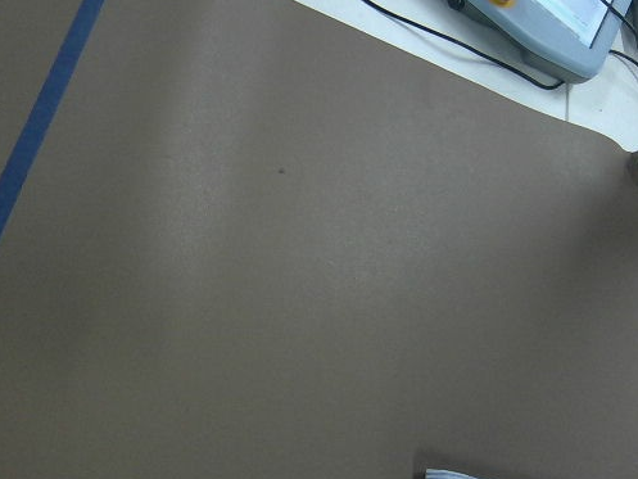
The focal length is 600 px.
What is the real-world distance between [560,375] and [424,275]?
9.9 cm

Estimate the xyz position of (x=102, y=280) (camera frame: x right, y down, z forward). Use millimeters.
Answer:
(-97, 18, 262)

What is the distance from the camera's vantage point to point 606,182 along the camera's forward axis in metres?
0.42

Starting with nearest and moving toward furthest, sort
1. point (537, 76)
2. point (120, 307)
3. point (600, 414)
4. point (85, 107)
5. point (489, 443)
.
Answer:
1. point (120, 307)
2. point (85, 107)
3. point (489, 443)
4. point (600, 414)
5. point (537, 76)

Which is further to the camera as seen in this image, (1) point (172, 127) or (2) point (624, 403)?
(2) point (624, 403)

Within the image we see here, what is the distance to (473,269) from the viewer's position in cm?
34.9

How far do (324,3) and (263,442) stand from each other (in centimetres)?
39.1

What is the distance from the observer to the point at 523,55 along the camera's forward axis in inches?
23.20

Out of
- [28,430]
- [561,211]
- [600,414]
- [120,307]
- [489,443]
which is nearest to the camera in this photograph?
[28,430]

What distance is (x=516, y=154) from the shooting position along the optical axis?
0.39m

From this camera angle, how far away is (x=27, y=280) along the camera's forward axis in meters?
0.25

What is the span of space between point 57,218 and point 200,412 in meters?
0.11

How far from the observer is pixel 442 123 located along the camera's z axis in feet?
1.24

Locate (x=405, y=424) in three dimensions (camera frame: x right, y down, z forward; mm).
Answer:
(43, 92, 297)

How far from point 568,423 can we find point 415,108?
0.20 metres

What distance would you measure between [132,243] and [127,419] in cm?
7.9

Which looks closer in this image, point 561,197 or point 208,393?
point 208,393

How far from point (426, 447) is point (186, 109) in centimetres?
21.1

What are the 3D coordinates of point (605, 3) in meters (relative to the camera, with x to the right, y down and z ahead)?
(0.287, -0.237, 0.624)

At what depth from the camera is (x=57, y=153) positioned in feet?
0.90

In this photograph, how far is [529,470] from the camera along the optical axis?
31.7cm

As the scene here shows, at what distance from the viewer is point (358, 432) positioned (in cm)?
28.6

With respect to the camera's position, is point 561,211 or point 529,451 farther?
point 561,211
